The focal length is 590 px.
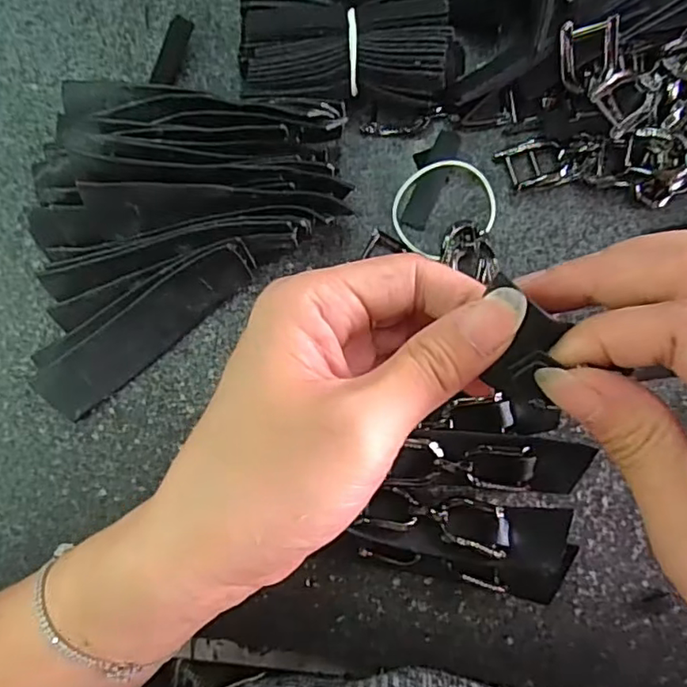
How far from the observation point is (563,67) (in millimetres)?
255

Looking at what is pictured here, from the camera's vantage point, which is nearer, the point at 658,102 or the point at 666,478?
the point at 666,478

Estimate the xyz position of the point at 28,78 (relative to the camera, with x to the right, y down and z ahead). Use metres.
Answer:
(-0.156, -0.131, 0.286)

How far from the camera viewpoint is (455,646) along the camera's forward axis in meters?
0.27

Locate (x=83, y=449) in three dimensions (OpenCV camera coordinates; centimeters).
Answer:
(-12.5, 5.1, 28.0)

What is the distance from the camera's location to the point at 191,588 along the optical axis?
161 mm

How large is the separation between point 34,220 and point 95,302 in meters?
0.05

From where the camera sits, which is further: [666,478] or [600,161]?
[600,161]

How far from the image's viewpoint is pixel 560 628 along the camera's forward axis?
0.880ft

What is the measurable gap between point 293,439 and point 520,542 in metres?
0.15

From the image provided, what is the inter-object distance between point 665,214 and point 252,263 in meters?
0.19

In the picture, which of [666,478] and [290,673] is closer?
[666,478]

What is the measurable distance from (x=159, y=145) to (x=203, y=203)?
0.112 ft

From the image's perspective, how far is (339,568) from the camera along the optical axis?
0.27 m

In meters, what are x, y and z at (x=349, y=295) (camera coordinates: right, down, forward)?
(0.002, -0.014, 0.173)

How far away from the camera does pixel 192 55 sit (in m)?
0.28

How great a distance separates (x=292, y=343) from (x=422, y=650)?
18.5cm

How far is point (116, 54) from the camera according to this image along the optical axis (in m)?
0.29

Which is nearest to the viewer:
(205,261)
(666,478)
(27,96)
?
(666,478)

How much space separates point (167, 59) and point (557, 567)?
0.954ft

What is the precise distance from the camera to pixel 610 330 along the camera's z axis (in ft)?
0.54

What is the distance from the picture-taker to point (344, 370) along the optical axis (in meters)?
0.17

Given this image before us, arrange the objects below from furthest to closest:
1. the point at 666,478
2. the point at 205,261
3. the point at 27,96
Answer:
the point at 27,96 → the point at 205,261 → the point at 666,478
